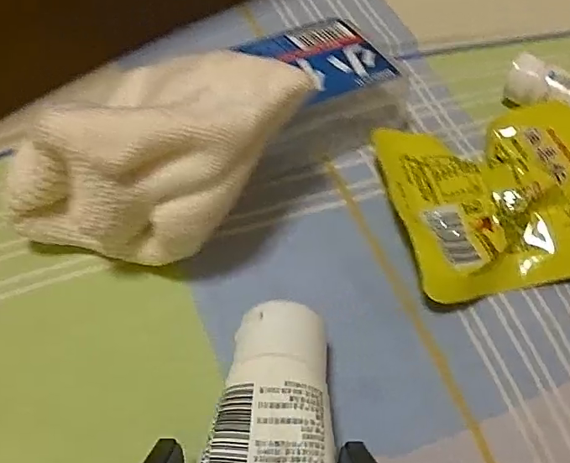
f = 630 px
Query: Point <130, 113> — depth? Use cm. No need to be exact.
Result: The depth is 18 cm.
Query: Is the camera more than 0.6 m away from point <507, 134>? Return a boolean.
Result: false
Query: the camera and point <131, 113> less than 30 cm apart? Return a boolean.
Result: true
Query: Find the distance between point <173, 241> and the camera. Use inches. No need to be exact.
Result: Depth: 8 in.
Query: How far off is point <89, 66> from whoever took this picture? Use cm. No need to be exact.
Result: 28 cm from the camera.
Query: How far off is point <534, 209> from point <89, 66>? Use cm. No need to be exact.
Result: ~21 cm
